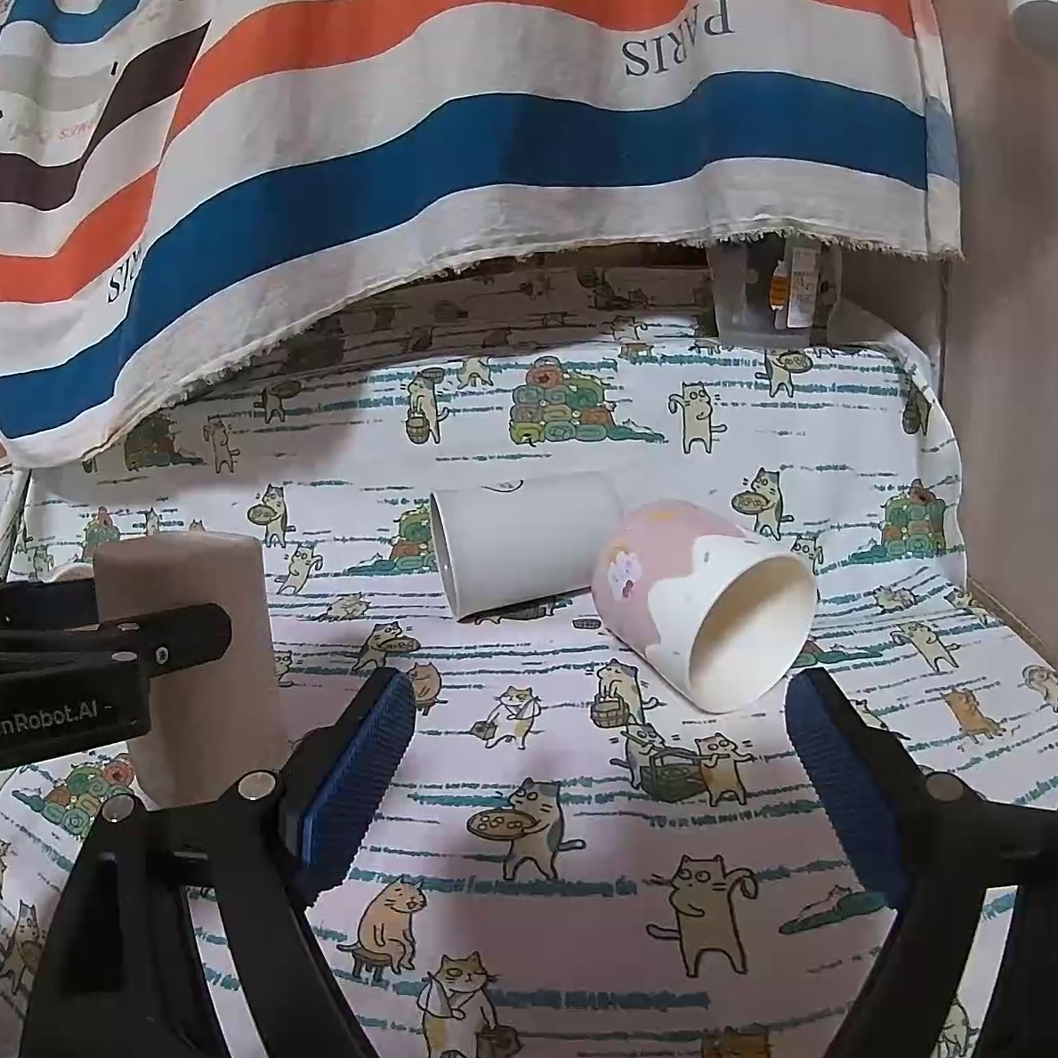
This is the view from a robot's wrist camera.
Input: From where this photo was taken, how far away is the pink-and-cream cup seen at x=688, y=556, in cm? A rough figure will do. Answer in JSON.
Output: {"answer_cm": 24}
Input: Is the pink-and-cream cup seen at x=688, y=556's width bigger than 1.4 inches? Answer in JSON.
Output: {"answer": true}
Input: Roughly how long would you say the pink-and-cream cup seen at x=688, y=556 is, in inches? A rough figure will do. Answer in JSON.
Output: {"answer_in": 4}
